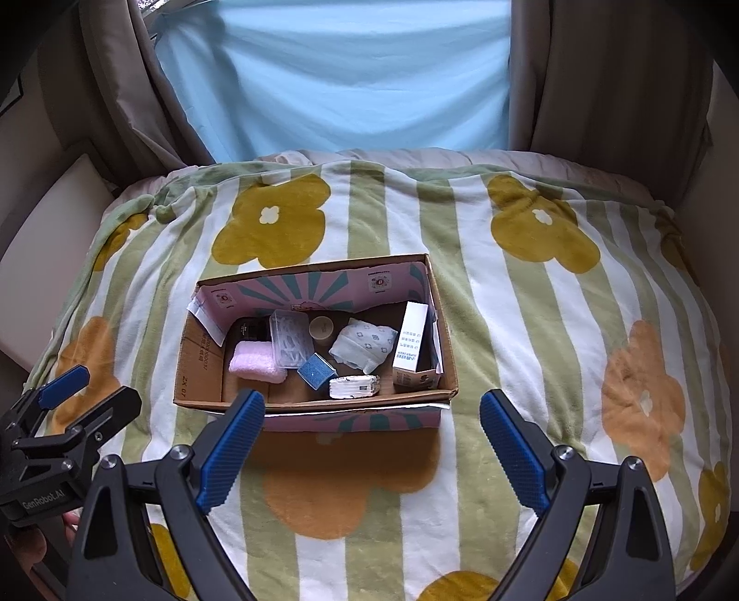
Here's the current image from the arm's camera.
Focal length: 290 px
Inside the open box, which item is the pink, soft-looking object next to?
It is next to a clear plastic container.
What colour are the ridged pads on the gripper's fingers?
Blue
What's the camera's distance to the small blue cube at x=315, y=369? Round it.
0.33 meters
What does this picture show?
An open cardboard box of small items sits on a bed with a striped, flowery cover, with black and blue gripper fingers in the foreground.
